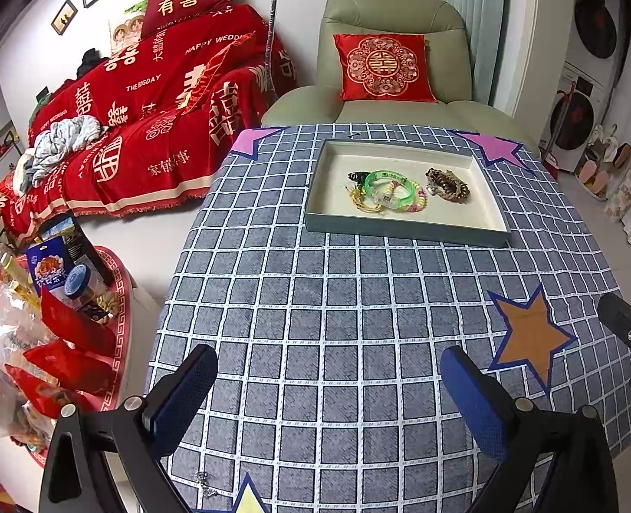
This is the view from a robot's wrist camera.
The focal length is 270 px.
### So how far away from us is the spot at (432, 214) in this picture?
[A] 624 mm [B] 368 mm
B

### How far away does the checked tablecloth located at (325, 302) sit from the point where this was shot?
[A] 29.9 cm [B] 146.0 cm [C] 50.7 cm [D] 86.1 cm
A

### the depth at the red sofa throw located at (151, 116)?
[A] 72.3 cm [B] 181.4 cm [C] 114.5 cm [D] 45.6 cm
C

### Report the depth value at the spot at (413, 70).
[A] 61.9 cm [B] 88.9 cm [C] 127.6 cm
B

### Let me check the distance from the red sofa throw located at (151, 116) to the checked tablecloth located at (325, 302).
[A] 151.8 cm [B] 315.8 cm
A

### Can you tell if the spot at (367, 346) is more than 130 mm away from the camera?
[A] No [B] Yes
B

